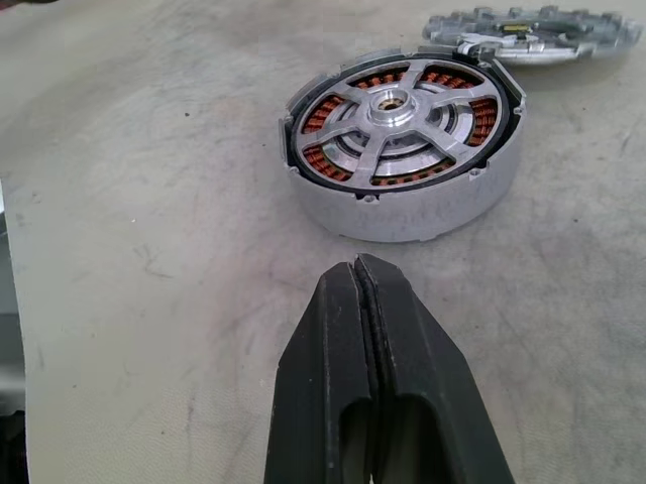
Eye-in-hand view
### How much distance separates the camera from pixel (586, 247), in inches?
~5.3 inches.

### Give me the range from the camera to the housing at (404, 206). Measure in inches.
~5.3 inches.

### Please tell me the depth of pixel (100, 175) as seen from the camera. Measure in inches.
~9.6 inches.

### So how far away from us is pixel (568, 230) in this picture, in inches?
~5.5 inches.

